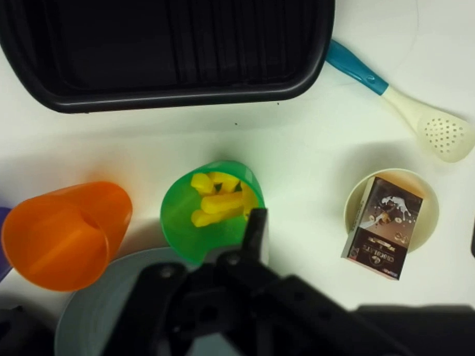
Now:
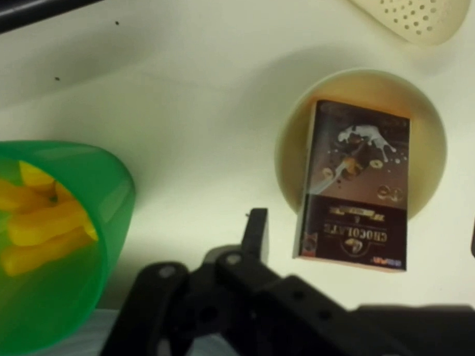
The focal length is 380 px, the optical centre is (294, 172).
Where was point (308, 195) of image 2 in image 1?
[359, 227]
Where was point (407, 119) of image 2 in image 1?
[421, 198]
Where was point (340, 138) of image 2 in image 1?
[382, 201]
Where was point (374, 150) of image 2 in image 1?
[399, 212]
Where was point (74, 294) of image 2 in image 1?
[227, 245]
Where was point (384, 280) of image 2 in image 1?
[380, 284]
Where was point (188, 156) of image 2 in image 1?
[291, 182]
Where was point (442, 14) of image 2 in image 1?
[457, 145]
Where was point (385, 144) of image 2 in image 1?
[406, 210]
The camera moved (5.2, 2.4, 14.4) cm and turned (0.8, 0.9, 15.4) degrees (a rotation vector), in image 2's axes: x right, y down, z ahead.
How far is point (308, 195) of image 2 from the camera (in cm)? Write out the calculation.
Same point in image 1: (359, 227)
Lens distortion: small
Without the rotation = (359, 227) rotated by (-0.8, -0.9, -15.4) degrees = (366, 214)
Disparity in x = 366 - 308 = 58 px
Pixels from centre = 366 - 294 = 72 px
Depth = (focal length · move right - pixels from centre · move ahead) / disparity = (380 · 5.2 - 72 · 14.4) / 58 = (1976 - 1036.8) / 58 = 939.2 / 58 = 16.2 cm
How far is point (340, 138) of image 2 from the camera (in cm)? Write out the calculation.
Same point in image 1: (382, 201)
Lens distortion: small
Without the rotation = (382, 201) rotated by (-0.8, -0.9, -15.4) degrees = (381, 183)
Disparity in y = 183 - 138 = 45 px
Pixels from centre = 183 - 172 = 11 px
Depth = (focal length · move down - pixels from centre · move ahead) / disparity = (380 · 2.4 - 11 · 14.4) / 45 = (912 - 158.4) / 45 = 753.6 / 45 = 16.7 cm
